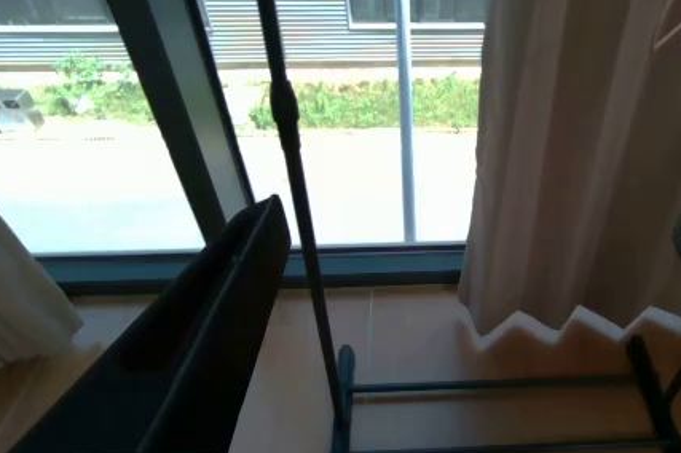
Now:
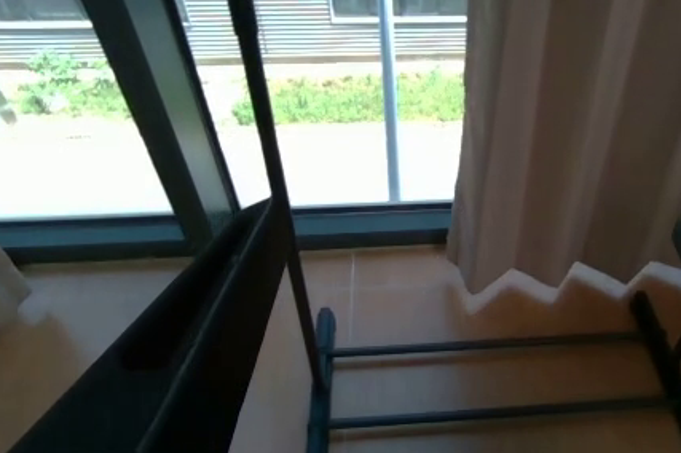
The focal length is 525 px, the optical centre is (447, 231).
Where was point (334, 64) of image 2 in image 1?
[350, 69]
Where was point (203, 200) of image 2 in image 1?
[225, 213]
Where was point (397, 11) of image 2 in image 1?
[414, 18]
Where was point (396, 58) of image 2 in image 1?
[412, 63]
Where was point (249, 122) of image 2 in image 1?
[267, 125]
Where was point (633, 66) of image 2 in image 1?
[643, 106]
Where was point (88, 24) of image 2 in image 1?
[114, 28]
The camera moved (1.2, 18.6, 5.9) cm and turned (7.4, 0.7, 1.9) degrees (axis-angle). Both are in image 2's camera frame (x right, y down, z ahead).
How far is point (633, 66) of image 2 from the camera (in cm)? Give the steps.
In image 1: (643, 106)
Lens distortion: small
With the camera's turn undone = (643, 106) rotated by (-7.4, -0.7, -1.9) degrees = (628, 170)
Shift in y = 170 - 66 = 104 px
Pixels from centre = 170 - 231 = -61 px
Depth = (focal length · move down - pixels from centre · move ahead) / shift = (525 · 18.6 - (-61) · 5.9) / 104 = (9765 - (-359.9)) / 104 = 10124.9 / 104 = 97.4 cm
